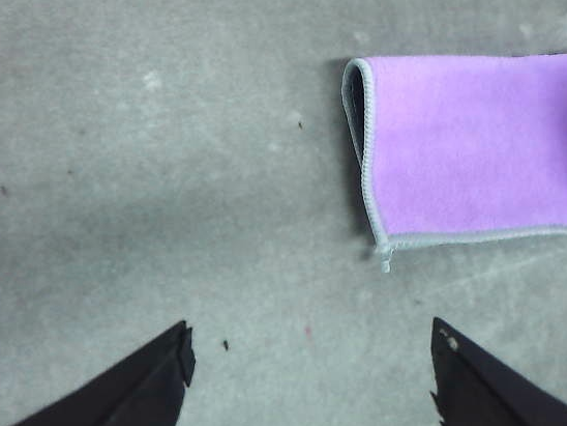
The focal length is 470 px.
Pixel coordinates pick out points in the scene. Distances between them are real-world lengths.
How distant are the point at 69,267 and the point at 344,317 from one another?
141mm

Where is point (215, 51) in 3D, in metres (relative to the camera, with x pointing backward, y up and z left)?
(-0.264, 0.089, 0.037)

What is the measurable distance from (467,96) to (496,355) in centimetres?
16.0

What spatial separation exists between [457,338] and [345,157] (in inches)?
6.90

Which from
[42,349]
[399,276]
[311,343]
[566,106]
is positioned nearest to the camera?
[42,349]

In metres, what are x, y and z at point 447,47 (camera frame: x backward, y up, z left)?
(-0.308, 0.109, -0.108)

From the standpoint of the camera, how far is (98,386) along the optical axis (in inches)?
3.63

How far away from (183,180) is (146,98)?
1.82 inches

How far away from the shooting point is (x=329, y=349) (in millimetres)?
255

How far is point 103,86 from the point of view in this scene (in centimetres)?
24.5

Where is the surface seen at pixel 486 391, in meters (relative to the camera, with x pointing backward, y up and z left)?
(-0.088, -0.034, -0.039)

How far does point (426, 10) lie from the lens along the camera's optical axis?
1.009 feet

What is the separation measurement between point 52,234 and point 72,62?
86mm

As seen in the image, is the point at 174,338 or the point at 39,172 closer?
the point at 174,338

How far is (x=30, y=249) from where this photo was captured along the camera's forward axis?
0.224 meters

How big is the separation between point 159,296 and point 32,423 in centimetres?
15.8

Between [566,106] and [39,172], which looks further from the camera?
[566,106]

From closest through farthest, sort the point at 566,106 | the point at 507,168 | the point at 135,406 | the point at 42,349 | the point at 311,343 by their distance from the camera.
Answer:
the point at 135,406 → the point at 42,349 → the point at 311,343 → the point at 507,168 → the point at 566,106

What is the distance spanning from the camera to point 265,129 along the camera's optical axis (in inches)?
10.43

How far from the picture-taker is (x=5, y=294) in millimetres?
219

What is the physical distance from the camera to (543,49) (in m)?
0.332

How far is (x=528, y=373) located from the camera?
11.27 inches

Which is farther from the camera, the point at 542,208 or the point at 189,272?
the point at 542,208
